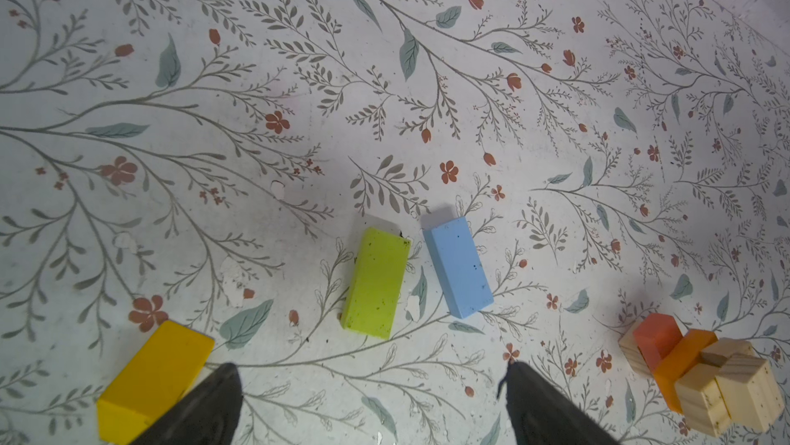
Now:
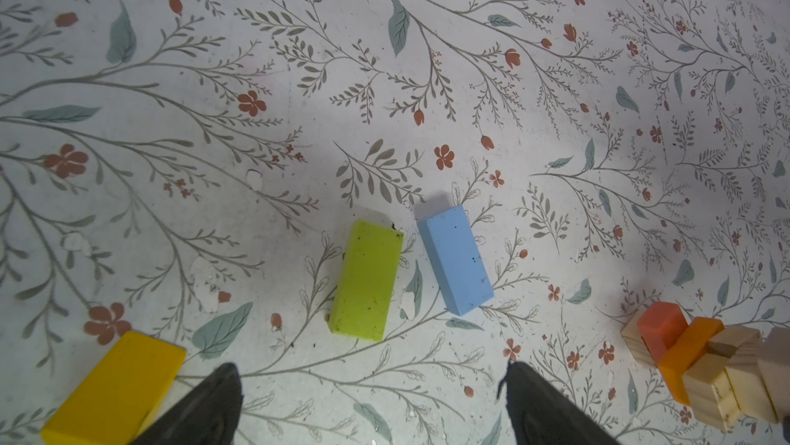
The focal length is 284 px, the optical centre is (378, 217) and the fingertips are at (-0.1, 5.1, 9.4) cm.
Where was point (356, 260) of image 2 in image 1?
[367, 264]
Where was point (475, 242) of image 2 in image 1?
[477, 251]
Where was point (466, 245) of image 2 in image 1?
[468, 254]
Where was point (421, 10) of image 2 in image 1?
[430, 39]
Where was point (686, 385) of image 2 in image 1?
[678, 393]
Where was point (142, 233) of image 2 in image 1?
[180, 234]
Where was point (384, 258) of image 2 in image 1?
[392, 263]
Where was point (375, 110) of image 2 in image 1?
[386, 129]
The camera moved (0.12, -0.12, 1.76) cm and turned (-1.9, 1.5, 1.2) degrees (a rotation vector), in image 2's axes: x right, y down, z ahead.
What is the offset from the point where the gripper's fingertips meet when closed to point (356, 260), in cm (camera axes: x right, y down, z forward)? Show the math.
In image 1: (367, 264)
Lens distortion: small
Without the rotation = (367, 264) rotated by (1.9, -1.5, -1.2) degrees = (361, 255)
Disparity in x = 361 - 356 = 5 px, too small to triangulate
Depth by eye ~ 16.0 cm
Right of the camera ~ -1.2 cm
Down from the camera ~ 2.2 cm
Offset = (right, down, depth) - fingertips = (-1.2, 2.2, 16.0) - (-0.1, 5.1, 9.4) = (-1.1, -2.9, 6.6) cm
Would the fingertips close on that exact spot? no
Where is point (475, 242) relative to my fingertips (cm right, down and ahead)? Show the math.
In image 1: (477, 251)
Lens distortion: small
Without the rotation = (477, 251) rotated by (1.9, -1.5, -1.2) degrees = (469, 239)
Disparity in x = 469 - 475 = -6 px, too small to triangulate
Depth by eye ~ 18.4 cm
Right of the camera ~ 6.4 cm
Down from the camera ~ 1.5 cm
Offset = (right, down, depth) - fingertips = (6.4, 1.5, 18.4) - (-0.1, 5.1, 9.4) = (6.5, -3.6, 9.0) cm
Would the fingertips close on that exact spot? no
